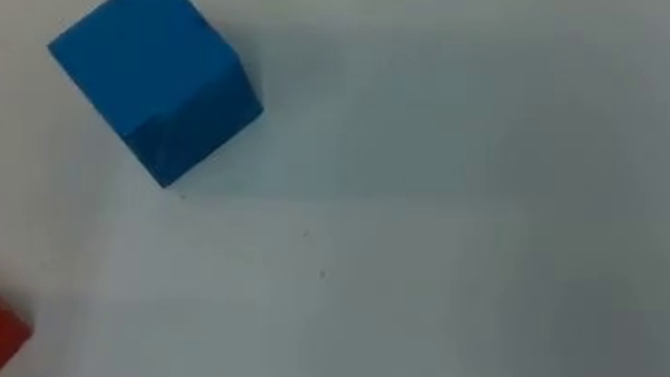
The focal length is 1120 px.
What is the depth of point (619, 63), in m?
0.429
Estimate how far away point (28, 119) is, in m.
0.441
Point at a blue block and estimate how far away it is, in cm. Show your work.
Position in the image: (148, 61)
Edges: (104, 4), (219, 146)
Span in the image = √((219 − 104)² + (146 − 4)²) = 183 px
Actual span ≈ 6.6 cm
Distance = focal length × actual span / span in the image = 1120 × 6.6 / 183 = 40.4 cm
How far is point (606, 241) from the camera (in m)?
0.407
